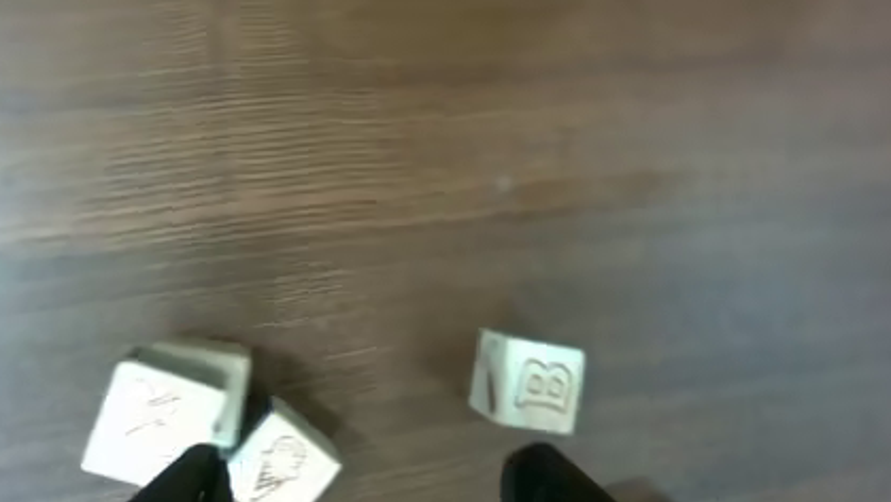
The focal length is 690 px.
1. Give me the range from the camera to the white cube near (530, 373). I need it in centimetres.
24
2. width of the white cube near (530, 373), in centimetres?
4
